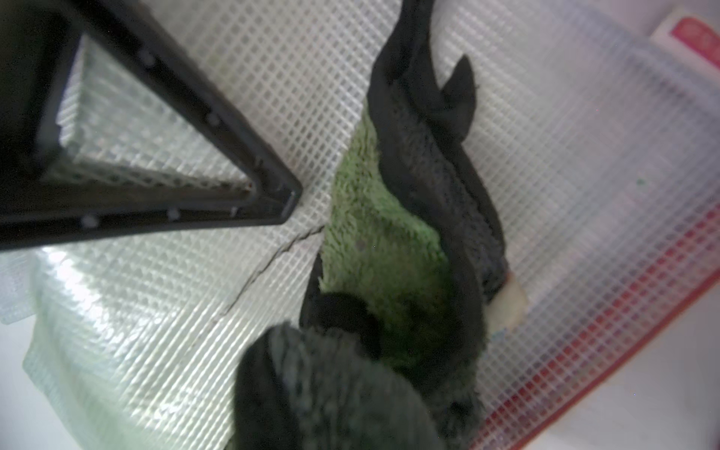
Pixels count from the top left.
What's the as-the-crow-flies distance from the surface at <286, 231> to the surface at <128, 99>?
around 62 mm
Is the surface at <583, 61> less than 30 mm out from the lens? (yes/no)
no
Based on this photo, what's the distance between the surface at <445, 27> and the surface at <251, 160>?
around 76 mm
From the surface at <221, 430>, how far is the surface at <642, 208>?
around 178 mm
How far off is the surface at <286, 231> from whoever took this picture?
around 97 mm
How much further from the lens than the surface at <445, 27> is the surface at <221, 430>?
around 27 mm
